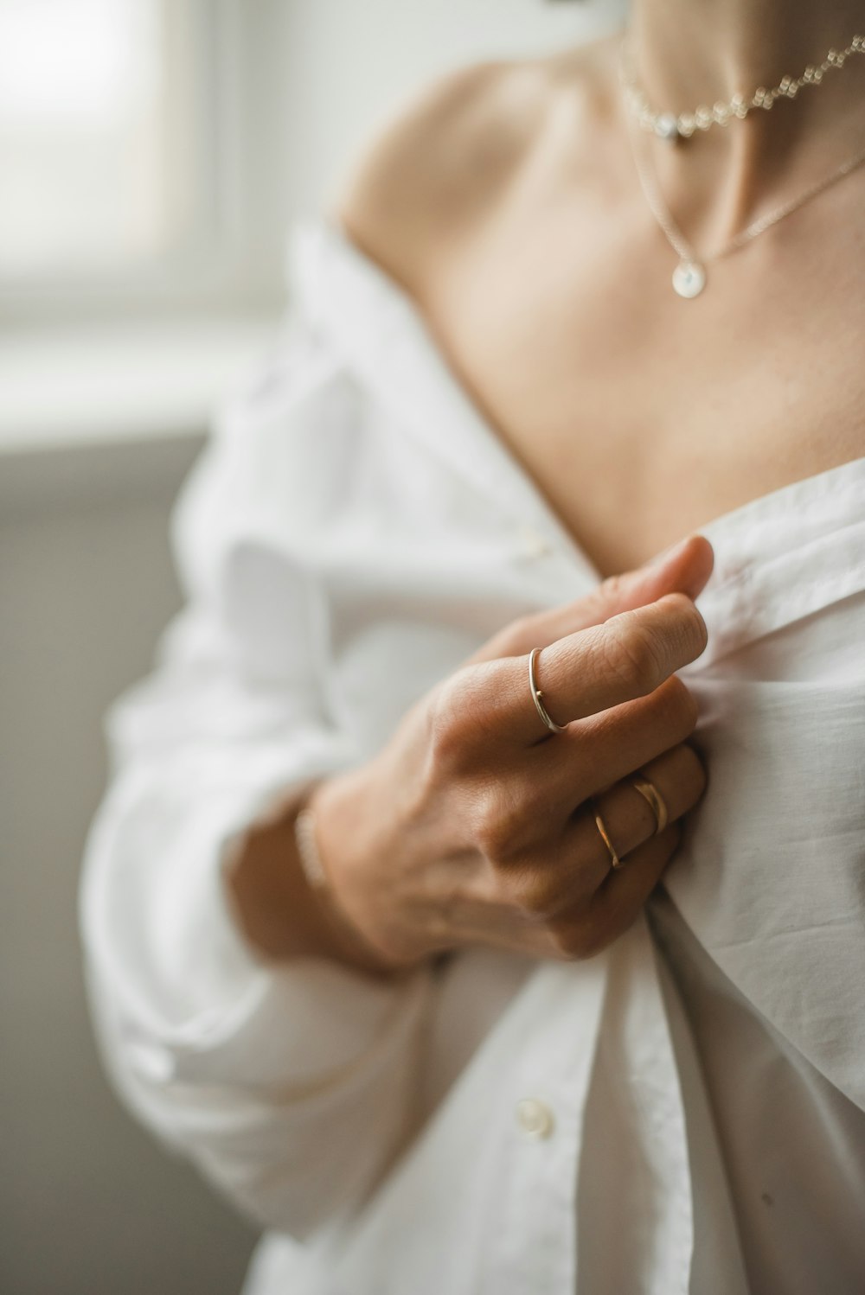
Q1. Checking: how far is the gold band ring at (540, 694) from my camera right now?
Options: 331 millimeters | 492 millimeters | 149 millimeters | 222 millimeters
A1. 331 millimeters

Q2. What's your best estimate of how long the gold band ring at (540, 694) is?
Options: 38 millimeters | 75 millimeters | 19 millimeters
A2. 19 millimeters

